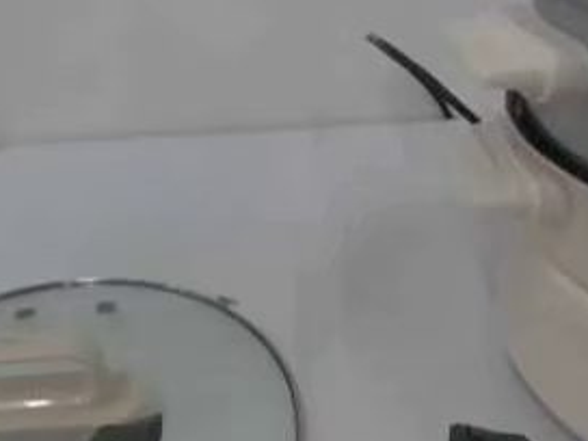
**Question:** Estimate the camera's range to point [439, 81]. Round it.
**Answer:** 28 in

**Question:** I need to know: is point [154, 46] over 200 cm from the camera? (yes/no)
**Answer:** no

